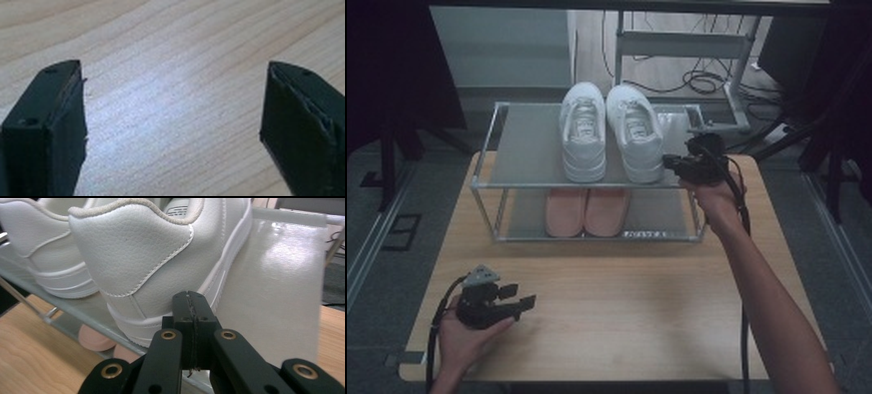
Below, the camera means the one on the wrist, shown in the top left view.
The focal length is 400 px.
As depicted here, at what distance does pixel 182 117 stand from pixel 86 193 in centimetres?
4.9

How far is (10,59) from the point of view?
0.147 meters

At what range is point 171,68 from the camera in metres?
0.169

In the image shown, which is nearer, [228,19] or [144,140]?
[144,140]

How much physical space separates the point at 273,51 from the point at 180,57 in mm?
49

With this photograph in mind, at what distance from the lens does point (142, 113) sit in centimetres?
15.4

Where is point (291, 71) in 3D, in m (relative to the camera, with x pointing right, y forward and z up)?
(0.030, 0.101, 0.007)

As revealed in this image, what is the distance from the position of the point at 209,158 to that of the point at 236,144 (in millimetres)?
14

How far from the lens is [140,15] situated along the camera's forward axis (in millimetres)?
177

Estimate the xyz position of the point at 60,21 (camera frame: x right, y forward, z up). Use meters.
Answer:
(-0.047, 0.162, 0.032)

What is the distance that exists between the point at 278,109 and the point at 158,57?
7.8 cm

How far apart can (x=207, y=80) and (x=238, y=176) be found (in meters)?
0.043

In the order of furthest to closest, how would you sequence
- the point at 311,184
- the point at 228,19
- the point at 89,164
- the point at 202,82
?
the point at 228,19 → the point at 202,82 → the point at 89,164 → the point at 311,184

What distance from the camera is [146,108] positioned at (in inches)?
6.13

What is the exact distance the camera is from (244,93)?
0.573 ft

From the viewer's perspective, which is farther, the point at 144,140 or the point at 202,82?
the point at 202,82

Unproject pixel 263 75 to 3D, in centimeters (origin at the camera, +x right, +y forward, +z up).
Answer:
(4.2, 18.3, 1.0)

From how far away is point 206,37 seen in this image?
0.183m

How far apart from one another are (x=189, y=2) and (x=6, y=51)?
0.088m

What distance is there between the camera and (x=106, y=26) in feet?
0.553

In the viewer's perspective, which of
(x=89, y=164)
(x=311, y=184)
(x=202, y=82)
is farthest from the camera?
(x=202, y=82)

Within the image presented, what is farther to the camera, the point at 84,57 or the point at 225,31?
the point at 225,31

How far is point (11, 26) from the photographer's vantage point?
154mm
